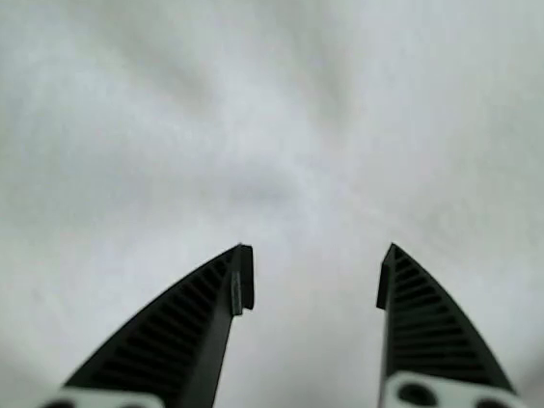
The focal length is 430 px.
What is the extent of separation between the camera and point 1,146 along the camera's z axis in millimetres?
157

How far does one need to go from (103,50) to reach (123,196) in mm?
53

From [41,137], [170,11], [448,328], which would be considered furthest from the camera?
[41,137]

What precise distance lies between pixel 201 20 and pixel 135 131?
0.146ft

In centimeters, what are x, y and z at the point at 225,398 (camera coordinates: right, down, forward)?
(-2.4, 9.9, 22.4)

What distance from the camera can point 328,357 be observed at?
8.09 inches

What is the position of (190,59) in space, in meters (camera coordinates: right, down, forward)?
(-0.026, -0.046, 0.138)

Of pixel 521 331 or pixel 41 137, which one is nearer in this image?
pixel 41 137

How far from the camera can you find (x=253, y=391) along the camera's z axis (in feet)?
0.722

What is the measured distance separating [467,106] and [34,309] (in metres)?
0.196

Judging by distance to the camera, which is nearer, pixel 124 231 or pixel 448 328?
pixel 448 328

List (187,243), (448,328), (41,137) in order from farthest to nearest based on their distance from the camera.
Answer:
(187,243) > (41,137) > (448,328)

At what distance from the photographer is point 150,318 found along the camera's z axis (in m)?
0.099

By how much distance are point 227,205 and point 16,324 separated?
4.74 inches

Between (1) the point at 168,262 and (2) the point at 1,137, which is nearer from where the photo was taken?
(2) the point at 1,137

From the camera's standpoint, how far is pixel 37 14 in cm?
13.3

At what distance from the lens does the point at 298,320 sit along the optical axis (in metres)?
0.194

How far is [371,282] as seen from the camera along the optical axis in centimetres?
18.2

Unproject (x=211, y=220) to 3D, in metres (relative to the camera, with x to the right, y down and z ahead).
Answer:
(-0.023, 0.006, 0.169)

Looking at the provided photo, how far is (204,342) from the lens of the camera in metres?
0.095

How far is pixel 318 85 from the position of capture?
141 millimetres

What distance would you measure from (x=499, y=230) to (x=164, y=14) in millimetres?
141

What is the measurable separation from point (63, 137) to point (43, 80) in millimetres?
20
